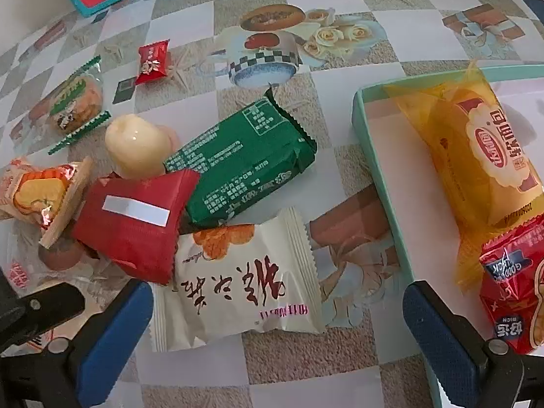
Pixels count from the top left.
Query: If a flashlight at the green packet at (244, 158) were aimed straight at the red packet at (153, 54), which way across the photo would its beam point, right or left?
Result: Left
Query: If you stood behind the camera looking the way it points, which hand would be on the side of the red packet at (153, 54): left or right?
Result: Left
